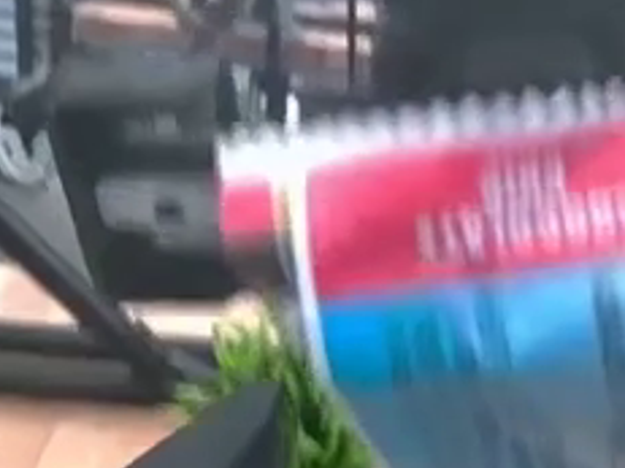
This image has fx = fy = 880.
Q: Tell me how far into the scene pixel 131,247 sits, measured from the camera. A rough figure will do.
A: Its depth is about 19 cm.
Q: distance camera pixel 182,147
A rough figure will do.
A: Approximately 18 cm.
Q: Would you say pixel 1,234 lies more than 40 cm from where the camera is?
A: yes
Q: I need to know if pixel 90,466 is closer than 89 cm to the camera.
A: yes
